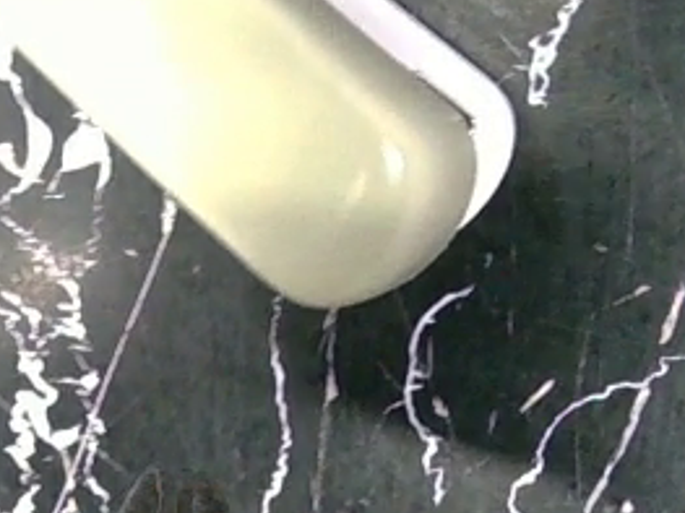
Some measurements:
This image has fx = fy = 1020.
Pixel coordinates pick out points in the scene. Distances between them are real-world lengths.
From the spot at pixel (50,313) to the spot at pixel (441,240) it is 4 in.
From the spot at pixel (321,345) to the spot at pixel (642,342) it is 2 in.
From the spot at pixel (204,32) to the spot at pixel (683,162) it is 3 in.
